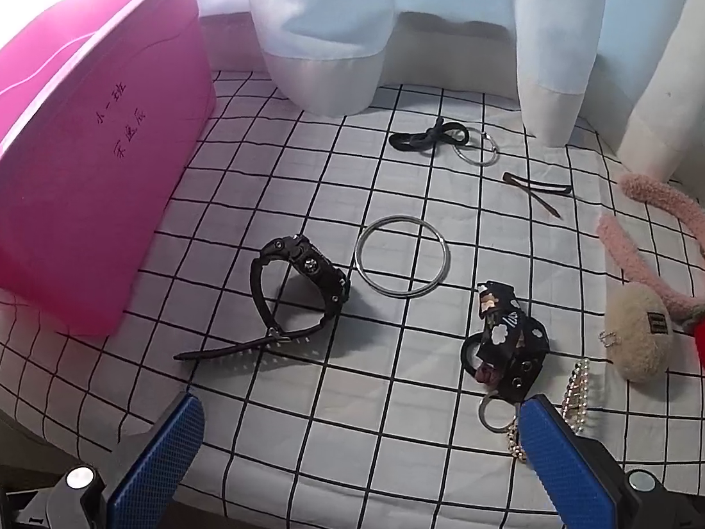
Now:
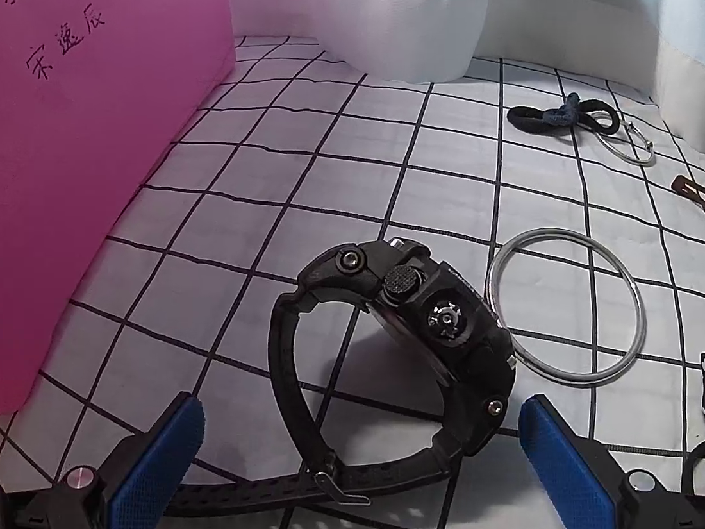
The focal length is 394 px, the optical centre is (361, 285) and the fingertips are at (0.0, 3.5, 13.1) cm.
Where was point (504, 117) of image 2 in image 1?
[387, 140]
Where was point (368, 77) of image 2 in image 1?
[304, 113]
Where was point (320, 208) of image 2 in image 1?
[273, 210]
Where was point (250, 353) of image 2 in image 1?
[242, 286]
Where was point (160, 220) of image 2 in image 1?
[185, 220]
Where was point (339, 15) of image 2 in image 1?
[282, 73]
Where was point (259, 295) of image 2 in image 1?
[244, 258]
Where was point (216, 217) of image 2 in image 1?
[217, 217]
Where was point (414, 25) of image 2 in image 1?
[330, 83]
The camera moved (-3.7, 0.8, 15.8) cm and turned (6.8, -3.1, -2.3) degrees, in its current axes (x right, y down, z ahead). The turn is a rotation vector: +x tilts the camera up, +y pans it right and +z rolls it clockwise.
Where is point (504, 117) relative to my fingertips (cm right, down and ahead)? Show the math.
Same point in image 1: (387, 140)
Lens distortion: too large to triangulate
Estimated depth ≈ 21.1 cm
Right of the camera ≈ 8.6 cm
Down from the camera ≈ -10.1 cm
From the fingertips = (right, down, depth) - fingertips = (8.6, -10.1, 21.1) - (0.0, 3.5, 13.1) = (8.6, -13.6, 8.0) cm
Between the fingers? no
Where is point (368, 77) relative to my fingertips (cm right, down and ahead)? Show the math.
Same point in image 1: (304, 113)
Lens distortion: large, but it mostly cancels out here
Without the rotation = (304, 113) rotated by (-6.8, 3.1, 2.3) degrees = (333, 165)
Parallax in y = 165 - 77 = 88 px
Pixels from centre = 165 - 285 = -120 px
Depth = (focal length * move down - pixels from centre * move ahead) / parallax = (394 * 0.8 - (-120) * 15.8) / 88 = (315.2 - (-1896)) / 88 = 2211.2 / 88 = 25.1 cm
Right of the camera ≈ 0.5 cm
Down from the camera ≈ -14.7 cm
From the fingertips = (right, down, depth) - fingertips = (0.5, -14.7, 25.1) - (0.0, 3.5, 13.1) = (0.5, -18.2, 12.0) cm
Between the fingers? no
